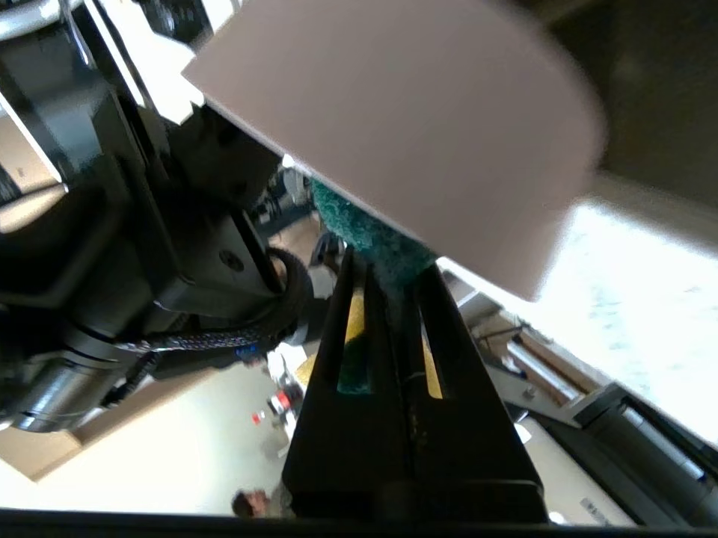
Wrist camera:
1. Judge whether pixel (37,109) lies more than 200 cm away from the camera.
no
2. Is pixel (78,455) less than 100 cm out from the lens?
no
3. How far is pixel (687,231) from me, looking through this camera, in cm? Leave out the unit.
17.3
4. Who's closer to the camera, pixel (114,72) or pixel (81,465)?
pixel (114,72)
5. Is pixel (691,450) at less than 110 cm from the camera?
yes
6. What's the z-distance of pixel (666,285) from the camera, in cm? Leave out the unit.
18.8
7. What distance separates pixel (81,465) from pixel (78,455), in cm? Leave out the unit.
7.5
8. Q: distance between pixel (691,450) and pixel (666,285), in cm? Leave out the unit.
44.2
